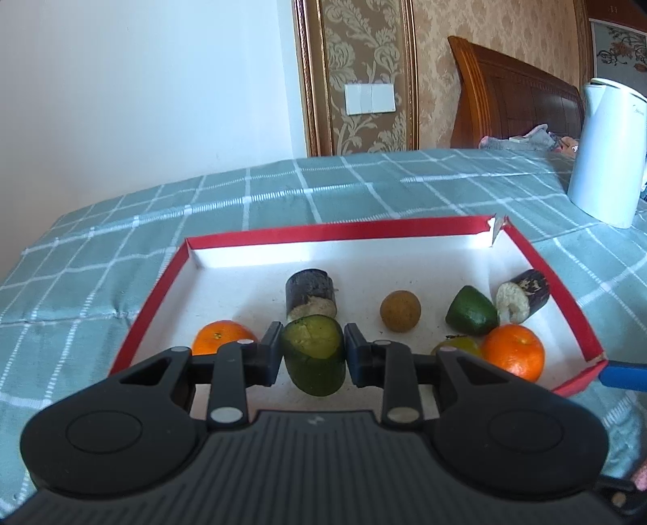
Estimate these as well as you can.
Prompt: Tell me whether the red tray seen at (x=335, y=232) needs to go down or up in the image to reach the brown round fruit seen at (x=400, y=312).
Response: down

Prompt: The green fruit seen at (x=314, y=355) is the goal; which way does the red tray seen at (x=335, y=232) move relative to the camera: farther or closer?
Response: closer

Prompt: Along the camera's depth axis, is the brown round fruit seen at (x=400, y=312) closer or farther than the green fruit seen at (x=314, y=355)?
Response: farther

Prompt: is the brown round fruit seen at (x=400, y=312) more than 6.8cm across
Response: No.

